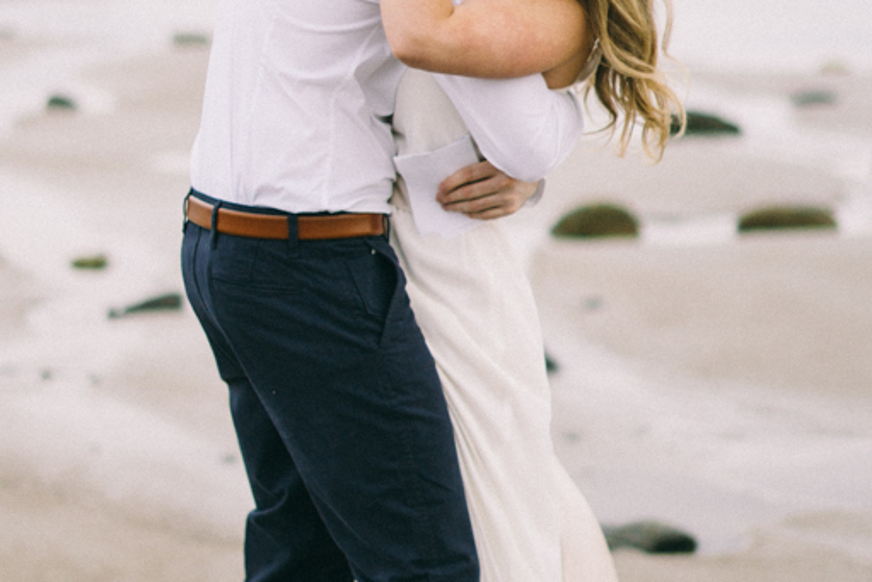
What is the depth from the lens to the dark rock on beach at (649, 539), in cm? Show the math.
Edges: (604, 537), (694, 537)
Actual size parallel to the image plane ≈ 27.3 cm
Size in pixels = 694 - 604 = 90 px
Focal length ≈ 1690 px
Depth = focal length × actual size / size in pixels = 1690 × 27.3 / 90 = 512.6 cm
